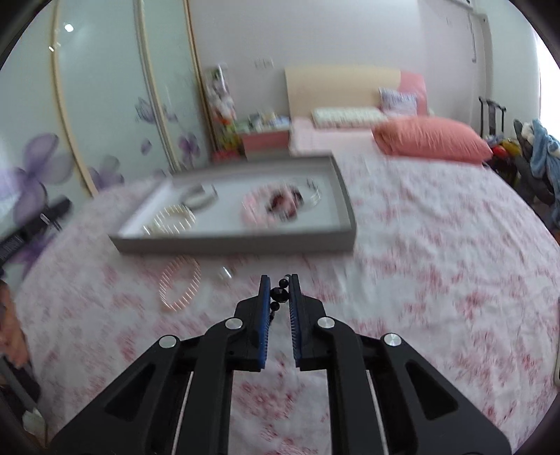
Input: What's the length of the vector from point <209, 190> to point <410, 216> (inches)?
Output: About 12.6 inches apart.
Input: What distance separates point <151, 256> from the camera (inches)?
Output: It's 9.9 inches away.
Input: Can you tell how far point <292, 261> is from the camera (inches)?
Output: I'd say 8.6 inches.
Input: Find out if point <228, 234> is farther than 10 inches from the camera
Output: no
